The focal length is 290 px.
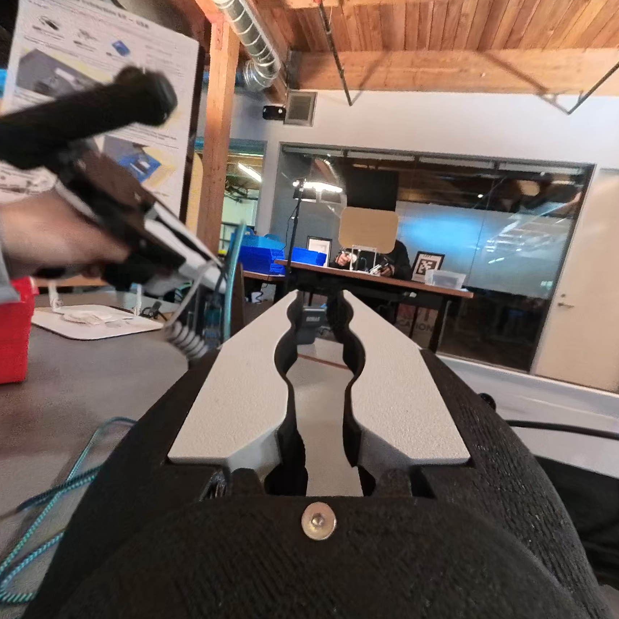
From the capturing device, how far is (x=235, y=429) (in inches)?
2.75

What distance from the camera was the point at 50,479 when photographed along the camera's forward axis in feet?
0.71

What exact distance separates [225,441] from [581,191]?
457.0 cm

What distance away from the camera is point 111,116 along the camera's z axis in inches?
8.13

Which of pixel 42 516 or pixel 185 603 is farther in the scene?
pixel 42 516

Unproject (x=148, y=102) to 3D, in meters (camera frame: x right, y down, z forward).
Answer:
(-0.108, -0.138, 0.207)

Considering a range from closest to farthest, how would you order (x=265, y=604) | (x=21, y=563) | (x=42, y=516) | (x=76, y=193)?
(x=265, y=604), (x=21, y=563), (x=42, y=516), (x=76, y=193)

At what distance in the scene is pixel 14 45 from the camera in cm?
53.6

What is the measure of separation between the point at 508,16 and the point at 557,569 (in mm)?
4323

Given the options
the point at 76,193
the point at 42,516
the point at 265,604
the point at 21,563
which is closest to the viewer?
the point at 265,604

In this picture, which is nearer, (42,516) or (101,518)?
(101,518)

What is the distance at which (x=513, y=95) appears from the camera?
3.23 metres

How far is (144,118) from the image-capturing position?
212 mm

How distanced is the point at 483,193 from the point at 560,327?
1848mm

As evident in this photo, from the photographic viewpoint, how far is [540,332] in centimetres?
337.2

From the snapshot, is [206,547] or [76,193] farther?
[76,193]

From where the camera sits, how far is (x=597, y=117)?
9.947 ft

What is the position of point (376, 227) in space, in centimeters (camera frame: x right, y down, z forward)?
(40.2, -47.2, 171.0)

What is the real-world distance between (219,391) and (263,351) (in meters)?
0.02

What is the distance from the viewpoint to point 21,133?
0.20m

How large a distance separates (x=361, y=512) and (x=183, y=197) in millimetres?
665

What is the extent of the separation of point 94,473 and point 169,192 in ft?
1.72

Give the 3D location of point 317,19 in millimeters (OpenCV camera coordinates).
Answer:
(99, -3121, 3281)
